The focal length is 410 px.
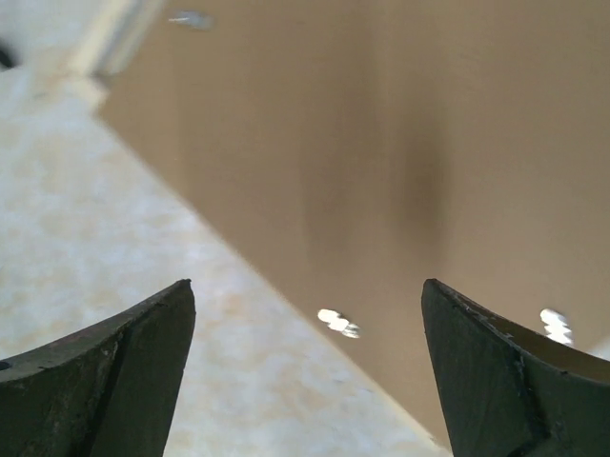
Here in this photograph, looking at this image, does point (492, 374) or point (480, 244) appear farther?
point (480, 244)

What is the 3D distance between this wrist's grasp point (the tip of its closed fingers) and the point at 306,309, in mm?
109

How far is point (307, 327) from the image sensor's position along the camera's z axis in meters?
0.274

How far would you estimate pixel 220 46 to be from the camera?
249 millimetres

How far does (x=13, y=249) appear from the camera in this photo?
337 mm

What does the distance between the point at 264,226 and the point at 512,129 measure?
5.98 inches

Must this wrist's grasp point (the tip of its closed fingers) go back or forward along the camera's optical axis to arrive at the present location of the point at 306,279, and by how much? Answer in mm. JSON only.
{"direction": "forward", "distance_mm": 106}

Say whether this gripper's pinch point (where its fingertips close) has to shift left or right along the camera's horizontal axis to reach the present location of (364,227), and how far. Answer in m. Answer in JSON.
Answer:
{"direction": "right", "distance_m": 0.034}

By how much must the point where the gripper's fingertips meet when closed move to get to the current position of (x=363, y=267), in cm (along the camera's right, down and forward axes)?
(3.3, 0.1, 9.5)

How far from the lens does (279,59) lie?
242 millimetres

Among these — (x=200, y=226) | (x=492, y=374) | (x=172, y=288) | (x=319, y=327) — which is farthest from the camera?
(x=200, y=226)

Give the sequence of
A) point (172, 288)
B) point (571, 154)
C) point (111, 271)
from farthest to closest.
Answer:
point (111, 271) > point (571, 154) > point (172, 288)

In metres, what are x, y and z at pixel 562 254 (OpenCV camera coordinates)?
(0.140, 0.014, 0.217)

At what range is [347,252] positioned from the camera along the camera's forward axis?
0.808 feet

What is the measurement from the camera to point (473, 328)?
0.100 metres

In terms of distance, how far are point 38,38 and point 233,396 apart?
290 millimetres

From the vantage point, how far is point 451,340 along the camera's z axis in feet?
0.380

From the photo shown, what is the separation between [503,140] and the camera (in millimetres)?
217

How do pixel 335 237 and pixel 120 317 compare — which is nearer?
pixel 120 317

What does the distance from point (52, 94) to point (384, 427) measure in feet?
1.075

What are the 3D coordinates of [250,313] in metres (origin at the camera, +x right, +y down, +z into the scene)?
(-0.037, 0.059, 0.284)

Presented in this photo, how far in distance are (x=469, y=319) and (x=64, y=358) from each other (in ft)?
0.299

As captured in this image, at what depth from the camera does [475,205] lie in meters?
0.225

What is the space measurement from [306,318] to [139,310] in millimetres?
153

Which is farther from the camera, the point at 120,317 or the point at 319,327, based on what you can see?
the point at 319,327

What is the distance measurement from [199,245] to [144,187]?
5.7 centimetres

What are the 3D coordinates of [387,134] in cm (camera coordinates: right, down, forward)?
(4.7, -5.3, 23.3)
